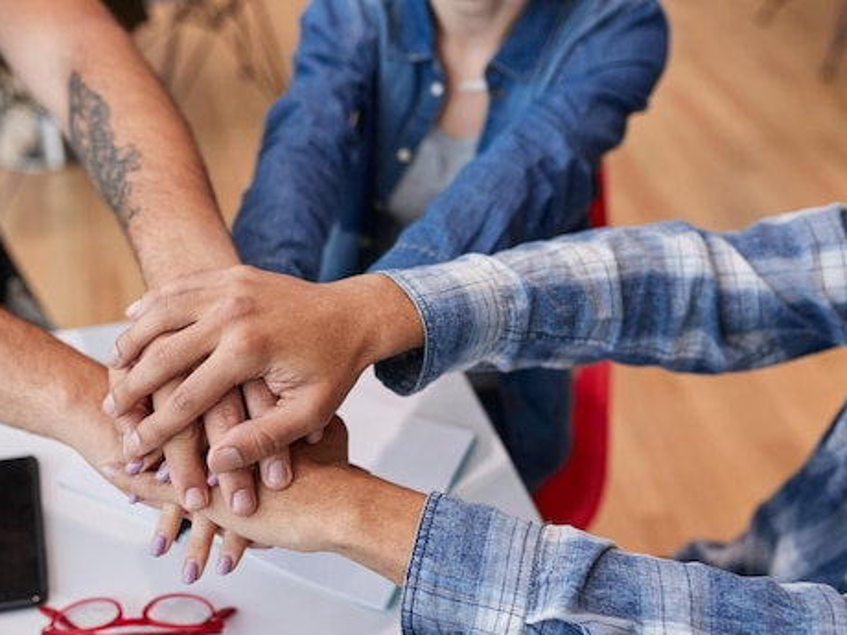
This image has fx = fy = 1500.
Estimate the distance that separates the shirt cuff at (470,578) and the red eyeglasses at (113,621). A rough figure will do.
About 26 cm
Estimate the distance that separates the surface at (507,350) and the surface at (197,306). A rough figure will do.
About 24 cm
Estimate the distance that separates the surface at (466,413) and the surface at (2,357). A rough figure will do.
About 38 cm
Need to know if the shirt cuff at (470,578) is further from the camera than the surface at (507,350). Return a boolean.
False
How far does the red eyeglasses at (113,621) lie from the point of view of this shot? A rough figure will do.
About 106 cm
